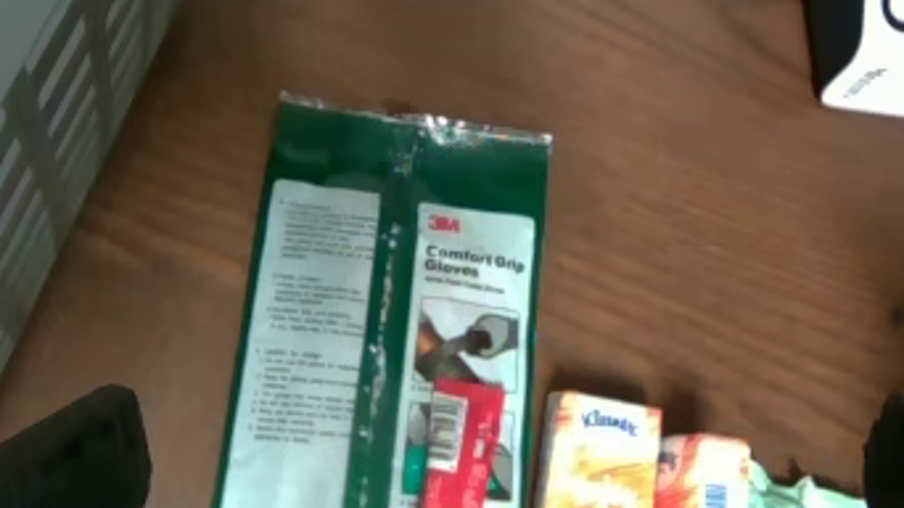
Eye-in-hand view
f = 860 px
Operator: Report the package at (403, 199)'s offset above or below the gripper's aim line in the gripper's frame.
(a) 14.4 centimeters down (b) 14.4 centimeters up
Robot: (a)
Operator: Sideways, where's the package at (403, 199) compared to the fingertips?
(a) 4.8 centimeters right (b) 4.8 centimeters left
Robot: (b)
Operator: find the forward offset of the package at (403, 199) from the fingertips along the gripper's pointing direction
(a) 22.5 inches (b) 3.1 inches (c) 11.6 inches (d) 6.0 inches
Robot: (c)
